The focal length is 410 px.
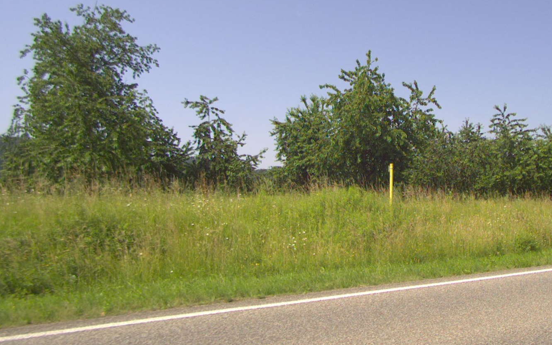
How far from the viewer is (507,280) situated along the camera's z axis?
6.52m

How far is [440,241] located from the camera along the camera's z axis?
33.3 ft

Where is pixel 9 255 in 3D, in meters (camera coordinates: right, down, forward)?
(-4.09, 1.25, 6.88)

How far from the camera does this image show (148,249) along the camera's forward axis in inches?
324

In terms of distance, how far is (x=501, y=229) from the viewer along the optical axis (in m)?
11.7

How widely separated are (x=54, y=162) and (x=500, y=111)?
28.0 metres

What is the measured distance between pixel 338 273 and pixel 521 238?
24.6 ft

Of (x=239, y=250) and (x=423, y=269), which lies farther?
(x=239, y=250)

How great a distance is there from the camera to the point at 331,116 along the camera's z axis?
24931 mm

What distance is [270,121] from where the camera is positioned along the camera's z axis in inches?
1143

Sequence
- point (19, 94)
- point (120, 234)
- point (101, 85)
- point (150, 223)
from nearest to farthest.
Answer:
point (120, 234) → point (150, 223) → point (101, 85) → point (19, 94)

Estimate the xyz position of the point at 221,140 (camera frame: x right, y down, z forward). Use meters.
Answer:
(-3.30, -1.92, 26.22)

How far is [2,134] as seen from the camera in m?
28.4

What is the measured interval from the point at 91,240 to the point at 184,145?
2540 centimetres

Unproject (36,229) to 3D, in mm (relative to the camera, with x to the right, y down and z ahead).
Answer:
(-4245, 1001, 7888)

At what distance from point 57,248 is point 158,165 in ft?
81.5

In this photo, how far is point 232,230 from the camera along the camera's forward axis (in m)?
9.58

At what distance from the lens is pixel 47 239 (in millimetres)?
7895

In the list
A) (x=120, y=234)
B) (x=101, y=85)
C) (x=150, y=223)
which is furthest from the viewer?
(x=101, y=85)

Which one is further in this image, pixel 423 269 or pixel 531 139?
pixel 531 139

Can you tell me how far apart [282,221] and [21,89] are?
1715cm

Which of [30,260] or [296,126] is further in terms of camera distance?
[296,126]

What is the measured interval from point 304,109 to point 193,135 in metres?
7.43
